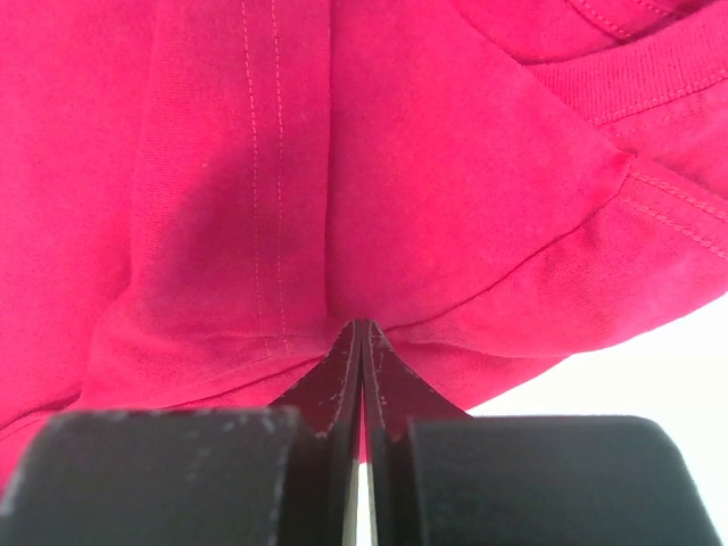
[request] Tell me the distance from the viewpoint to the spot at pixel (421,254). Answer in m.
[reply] Around 0.15m.
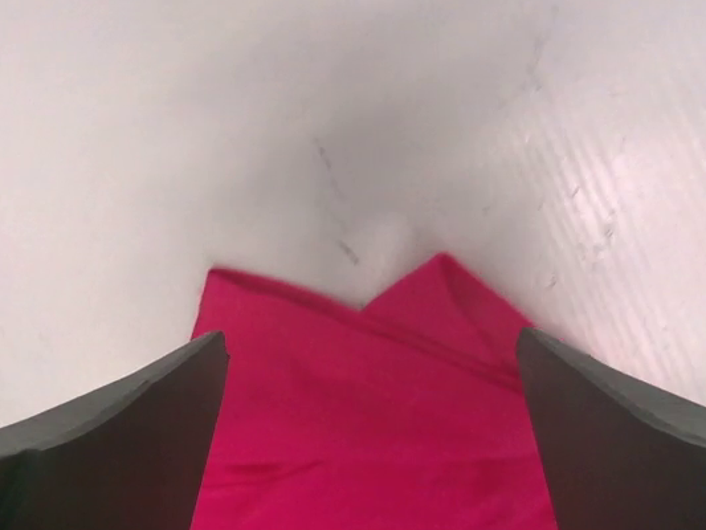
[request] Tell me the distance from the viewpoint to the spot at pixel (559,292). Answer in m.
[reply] Around 0.21m.
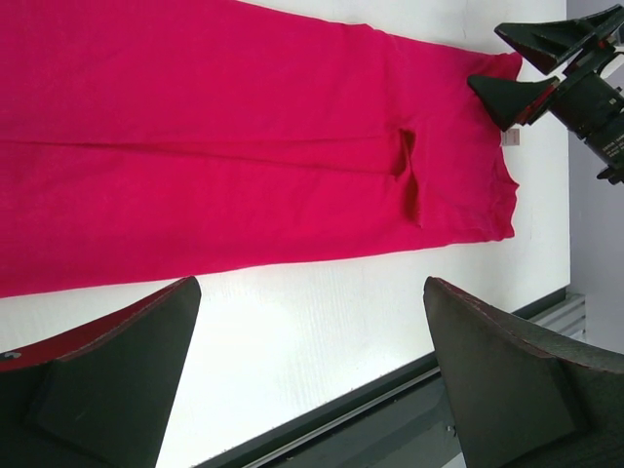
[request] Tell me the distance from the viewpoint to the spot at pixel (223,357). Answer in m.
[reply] Around 0.35m.
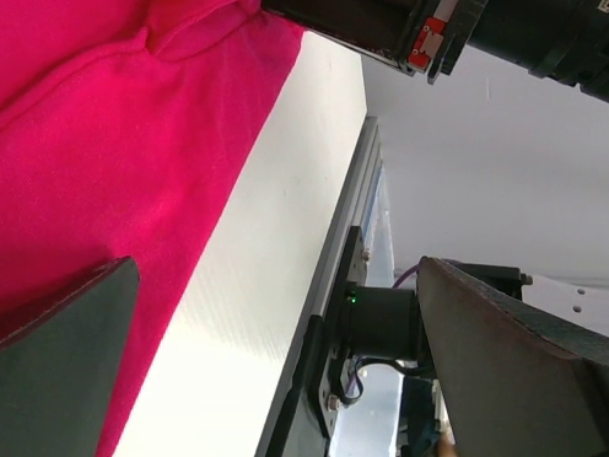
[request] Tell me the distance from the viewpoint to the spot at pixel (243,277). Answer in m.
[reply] Around 0.25m.
